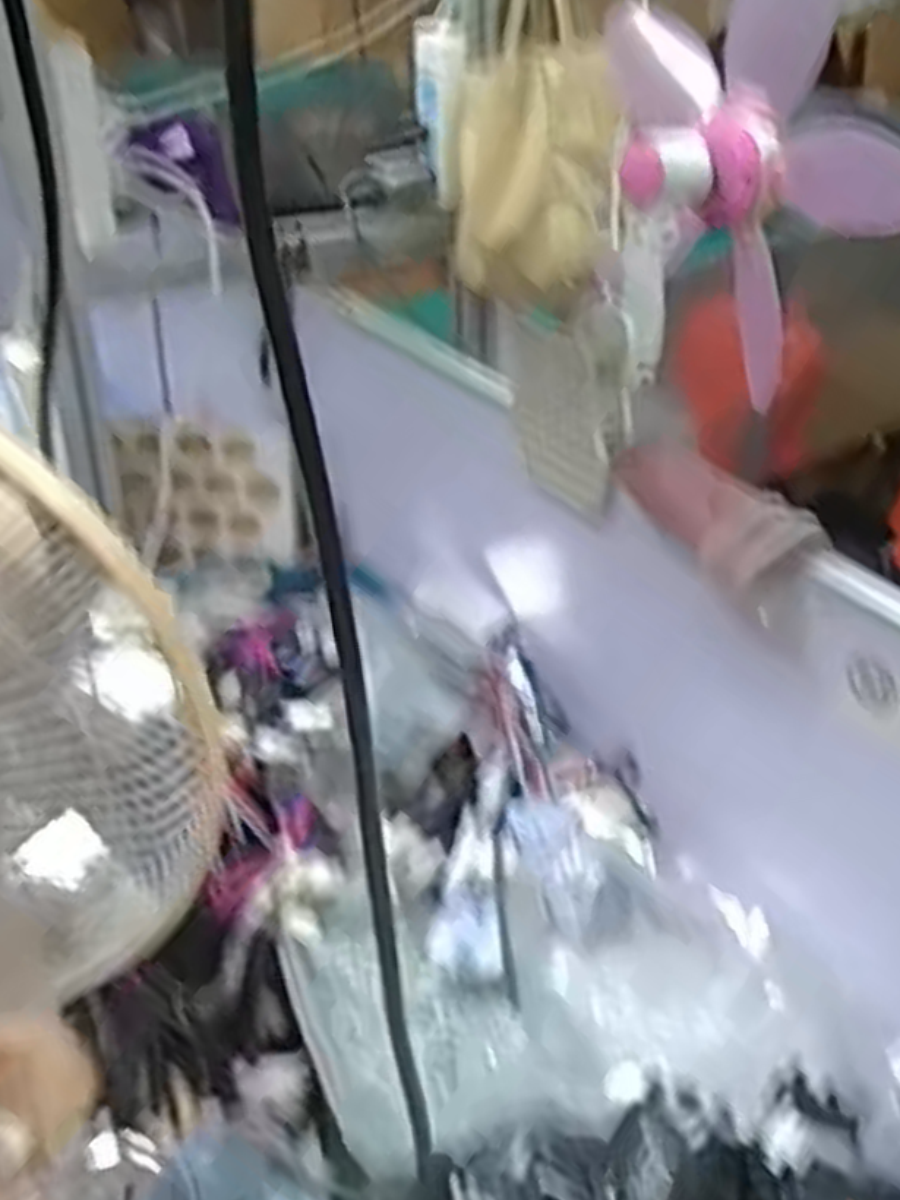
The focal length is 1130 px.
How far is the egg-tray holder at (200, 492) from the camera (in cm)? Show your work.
Edges: (119, 501), (287, 502)
Real span ≈ 16.6 cm
Apparent span = √((287 − 119)² + (502 − 501)²) = 168 px
Depth = focal length × real span / apparent span = 1130 × 16.6 / 168 = 111.7 cm
